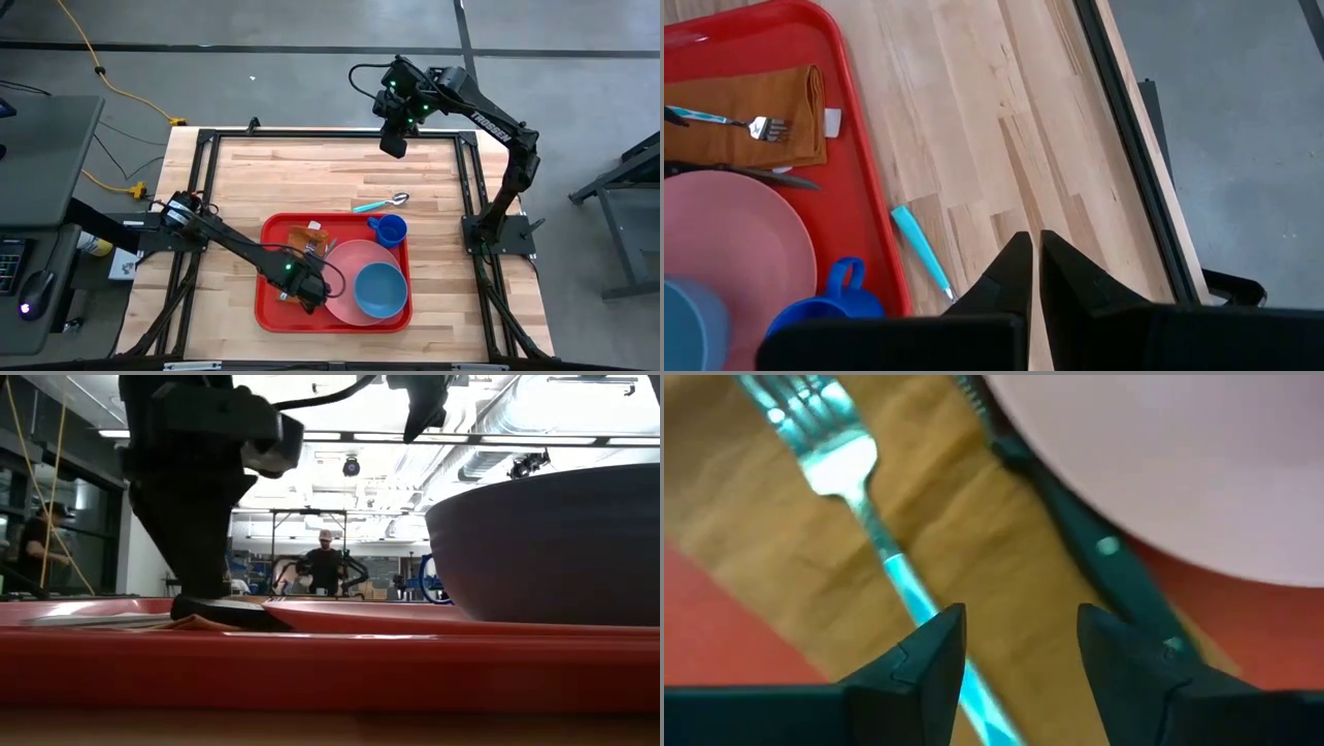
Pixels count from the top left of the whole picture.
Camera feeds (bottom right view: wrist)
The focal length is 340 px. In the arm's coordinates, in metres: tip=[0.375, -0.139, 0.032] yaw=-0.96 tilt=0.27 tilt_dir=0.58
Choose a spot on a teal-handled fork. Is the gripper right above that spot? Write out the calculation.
Teal-handled fork: at (860, 488)
Going straight down, the gripper lands at: (1024, 611)
Gap right in the image ≈ -0.058 m
Gap up in the image ≈ 0.046 m
Image right, in the arm's axes = (cos(yaw), sin(yaw)) = (cos(-0.96), sin(-0.96)) = (0.574, -0.819)
Image up, in the arm's axes = (-sin(yaw), cos(yaw)) = (0.819, 0.574)
Move = gap right · image right + gap up · image up = -0.058 · (0.574, -0.819) + 0.046 · (0.819, 0.574) = (0.004, 0.074) m
Goal = tip + move = (0.375, -0.139) + (0.004, 0.074) = (0.379, -0.065) m
Length of the move = √(0.004² + 0.074²) = 0.074 m
Lined up (within 0.02 m)? 0.074 ≥ 0.02, so no
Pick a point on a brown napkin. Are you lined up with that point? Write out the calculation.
Brown napkin: at (973, 529)
Going straight down, the gripper lands at: (1024, 611)
Gap right in the image ≈ -0.018 m
Gap up in the image ≈ 0.031 m
Image right, in the arm's axes = (cos(yaw), sin(yaw)) = (cos(-0.96), sin(-0.96)) = (0.574, -0.819)
Image up, in the arm's axes = (-sin(yaw), cos(yaw)) = (0.819, 0.574)
Move = gap right · image right + gap up · image up = -0.018 · (0.574, -0.819) + 0.031 · (0.819, 0.574) = (0.015, 0.033) m
Goal = tip + move = (0.375, -0.139) + (0.015, 0.033) = (0.390, -0.106) m
Length of the move = √(0.015² + 0.033²) = 0.036 m
Lined up (within 0.02 m)? 0.036 ≥ 0.02, so no
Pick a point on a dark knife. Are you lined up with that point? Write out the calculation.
Dark knife: at (1097, 550)
Going straight down, the gripper lands at: (1024, 611)
Gap right in the image ≈ 0.024 m
Gap up in the image ≈ 0.024 m
Image right, in the arm's axes = (cos(yaw), sin(yaw)) = (cos(-0.96), sin(-0.96)) = (0.574, -0.819)
Image up, in the arm's axes = (-sin(yaw), cos(yaw)) = (0.819, 0.574)
Move = gap right · image right + gap up · image up = 0.024 · (0.574, -0.819) + 0.024 · (0.819, 0.574) = (0.033, -0.006) m
Goal = tip + move = (0.375, -0.139) + (0.033, -0.006) = (0.408, -0.145) m
Length of the move = √(0.033² + (-0.006)²) = 0.034 m
Lined up (within 0.02 m)? 0.034 ≥ 0.02, so no
